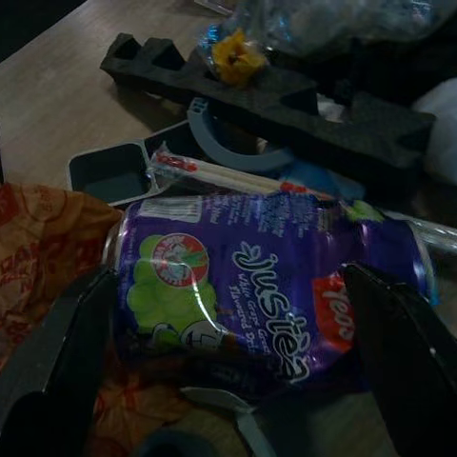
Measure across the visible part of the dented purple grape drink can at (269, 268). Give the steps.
Physical span ≈ 5.8 cm
Endpoints: (269, 195), (269, 377)
Span in pixels = 377 - 195 = 182 px
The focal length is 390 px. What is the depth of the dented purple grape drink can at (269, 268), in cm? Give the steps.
Depth = focal length * physical span / span in pixels = 390 * 5.8 / 182 = 12.4 cm
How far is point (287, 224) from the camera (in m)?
0.125
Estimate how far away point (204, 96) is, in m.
0.201
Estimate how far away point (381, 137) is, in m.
0.148
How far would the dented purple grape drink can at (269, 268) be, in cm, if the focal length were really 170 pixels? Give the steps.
Depth = focal length * physical span / span in pixels = 170 * 5.8 / 182 = 5.4 cm
